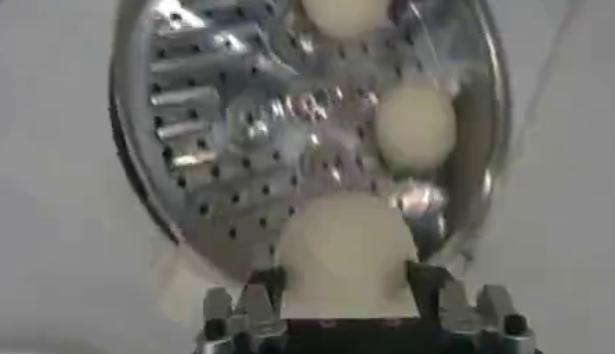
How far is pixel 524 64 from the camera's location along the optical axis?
0.670 m

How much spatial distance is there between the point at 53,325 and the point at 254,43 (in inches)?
12.30

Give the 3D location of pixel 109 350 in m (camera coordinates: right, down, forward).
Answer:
(-0.187, 0.164, 0.435)

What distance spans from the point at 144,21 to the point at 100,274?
0.818 ft

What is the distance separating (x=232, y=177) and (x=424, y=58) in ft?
0.691

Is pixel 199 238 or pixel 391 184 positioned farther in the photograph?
pixel 391 184

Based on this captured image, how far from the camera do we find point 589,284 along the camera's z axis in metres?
0.451

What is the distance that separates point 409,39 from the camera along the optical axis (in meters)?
0.408

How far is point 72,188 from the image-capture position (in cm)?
43.1

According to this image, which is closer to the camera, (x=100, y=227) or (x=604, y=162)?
(x=100, y=227)

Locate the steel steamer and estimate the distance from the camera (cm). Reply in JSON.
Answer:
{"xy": [188, 89], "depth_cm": 32.8}

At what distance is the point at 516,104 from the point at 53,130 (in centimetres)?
60.1

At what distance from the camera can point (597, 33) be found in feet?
2.099

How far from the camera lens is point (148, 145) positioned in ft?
1.025

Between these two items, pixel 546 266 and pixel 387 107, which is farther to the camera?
pixel 546 266

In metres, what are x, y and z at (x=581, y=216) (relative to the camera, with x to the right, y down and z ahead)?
(0.315, 0.045, 0.502)

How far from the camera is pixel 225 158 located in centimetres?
33.6

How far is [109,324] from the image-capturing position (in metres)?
0.437

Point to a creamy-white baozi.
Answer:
[346, 248]
